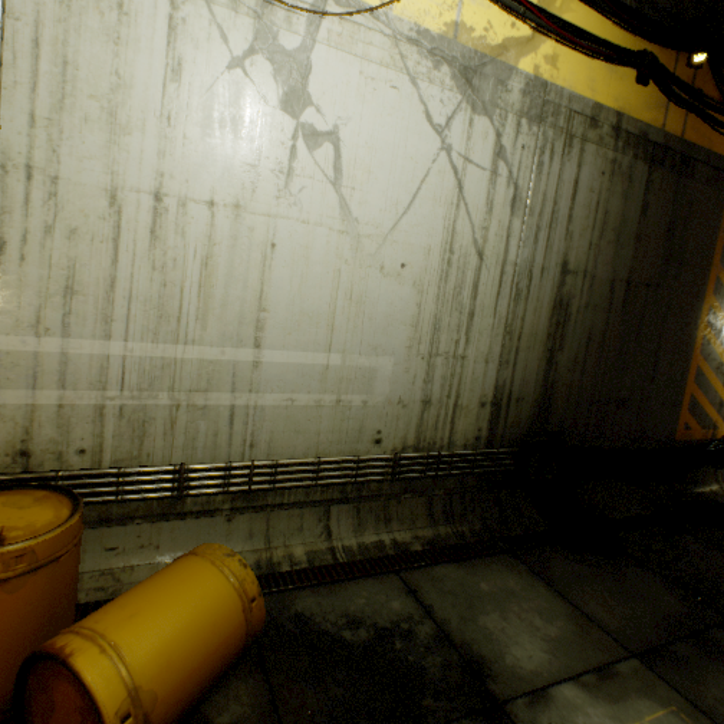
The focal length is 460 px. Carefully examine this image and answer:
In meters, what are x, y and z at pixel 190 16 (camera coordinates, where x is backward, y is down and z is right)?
(-3.48, -2.78, -1.38)

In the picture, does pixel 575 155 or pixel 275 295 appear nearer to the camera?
pixel 275 295

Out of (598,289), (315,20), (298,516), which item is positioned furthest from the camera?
(598,289)

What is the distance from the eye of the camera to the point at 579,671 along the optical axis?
387cm

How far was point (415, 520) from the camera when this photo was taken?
5495 mm

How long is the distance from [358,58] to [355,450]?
3.91m

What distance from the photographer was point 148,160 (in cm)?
360

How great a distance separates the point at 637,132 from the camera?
19.1ft

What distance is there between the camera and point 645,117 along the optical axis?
582 cm

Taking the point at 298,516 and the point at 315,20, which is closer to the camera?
the point at 315,20

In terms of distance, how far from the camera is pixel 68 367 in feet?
12.2

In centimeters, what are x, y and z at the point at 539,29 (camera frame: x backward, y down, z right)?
(-485, -372, 198)

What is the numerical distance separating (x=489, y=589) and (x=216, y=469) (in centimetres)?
291

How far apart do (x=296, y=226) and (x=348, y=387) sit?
5.63 feet

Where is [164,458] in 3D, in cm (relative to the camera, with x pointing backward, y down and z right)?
(-421, 86, -178)

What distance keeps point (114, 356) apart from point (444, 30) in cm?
443

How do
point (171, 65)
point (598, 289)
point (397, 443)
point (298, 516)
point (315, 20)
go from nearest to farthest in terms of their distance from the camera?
point (171, 65), point (315, 20), point (298, 516), point (397, 443), point (598, 289)

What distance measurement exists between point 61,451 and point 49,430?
0.21 metres

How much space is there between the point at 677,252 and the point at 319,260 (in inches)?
219

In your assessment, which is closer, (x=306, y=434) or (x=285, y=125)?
(x=285, y=125)

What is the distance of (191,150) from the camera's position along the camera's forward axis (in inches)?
146

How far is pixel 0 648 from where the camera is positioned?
8.54 feet

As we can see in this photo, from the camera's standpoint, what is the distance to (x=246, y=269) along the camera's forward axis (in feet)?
13.5
